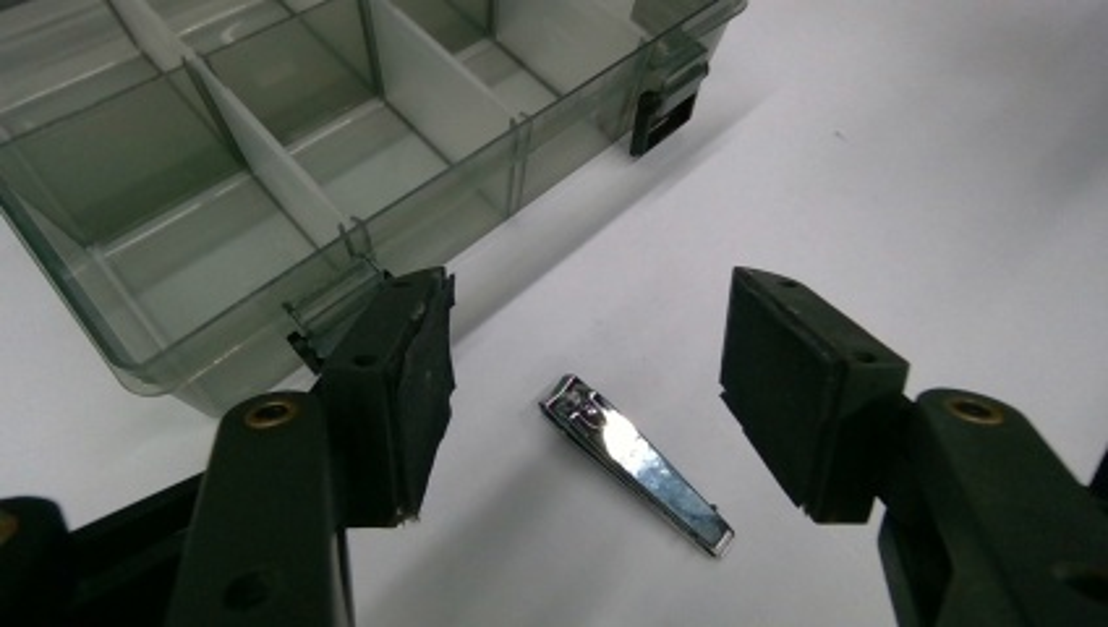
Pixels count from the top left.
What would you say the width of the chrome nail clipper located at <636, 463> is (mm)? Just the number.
12

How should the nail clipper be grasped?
Grip across its narrow sides, near the middle.

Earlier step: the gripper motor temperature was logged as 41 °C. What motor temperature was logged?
The logged motor temperature was 41 °C.

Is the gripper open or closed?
The gripper is open.

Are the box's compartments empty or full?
The compartments that can be seen are empty.

